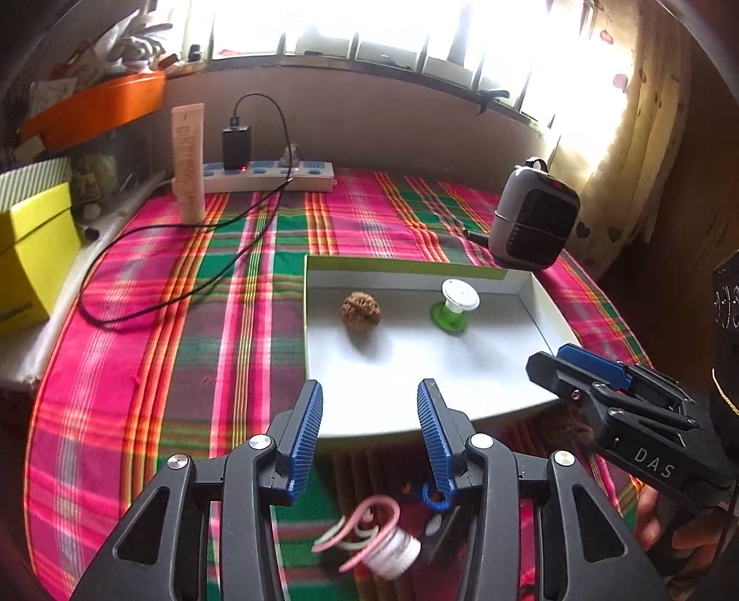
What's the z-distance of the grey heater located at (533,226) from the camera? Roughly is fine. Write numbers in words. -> thirty centimetres
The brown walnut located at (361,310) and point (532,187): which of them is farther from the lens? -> point (532,187)
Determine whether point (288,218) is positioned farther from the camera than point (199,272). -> yes
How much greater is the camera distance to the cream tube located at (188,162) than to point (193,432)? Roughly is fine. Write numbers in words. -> nine centimetres
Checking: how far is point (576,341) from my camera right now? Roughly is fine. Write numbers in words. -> twenty-two centimetres
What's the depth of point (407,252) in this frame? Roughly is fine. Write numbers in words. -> thirty-two centimetres
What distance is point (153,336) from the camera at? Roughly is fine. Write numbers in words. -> eighteen centimetres
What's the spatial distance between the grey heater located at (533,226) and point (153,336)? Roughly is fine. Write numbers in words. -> forty-two centimetres
